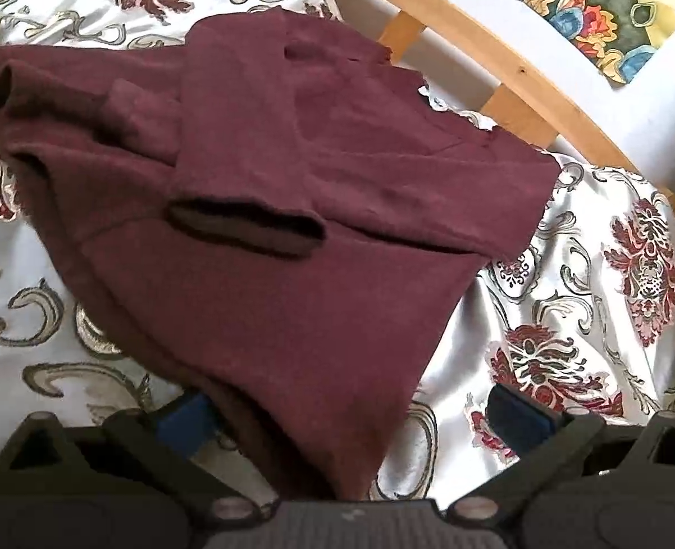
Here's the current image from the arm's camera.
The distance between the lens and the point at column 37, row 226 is 0.158 m.
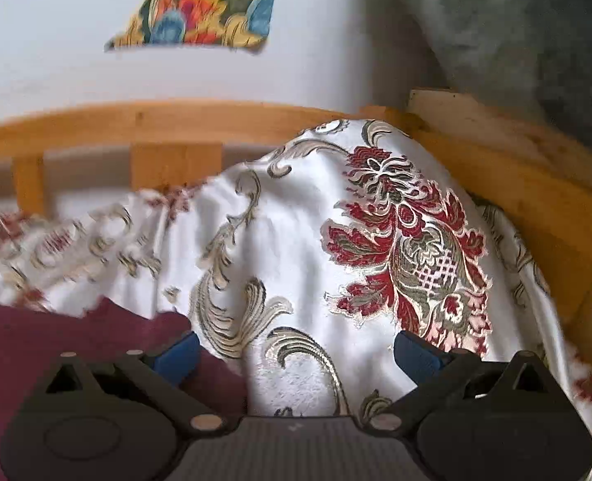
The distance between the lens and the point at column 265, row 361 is 0.165 m.
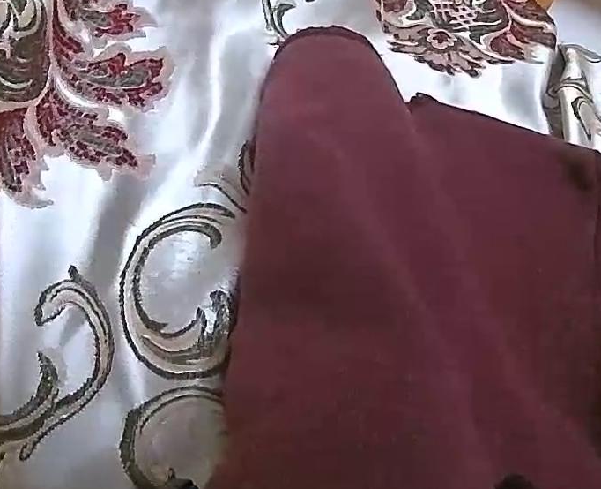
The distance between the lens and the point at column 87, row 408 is 0.178 m.
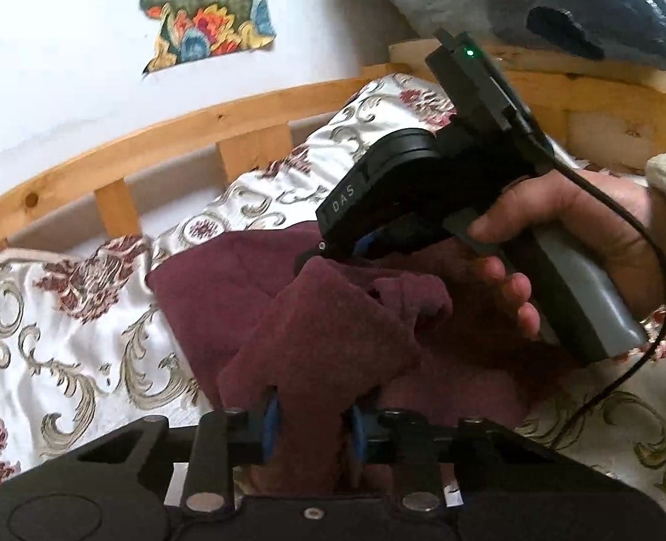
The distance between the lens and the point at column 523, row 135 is 0.137 m.
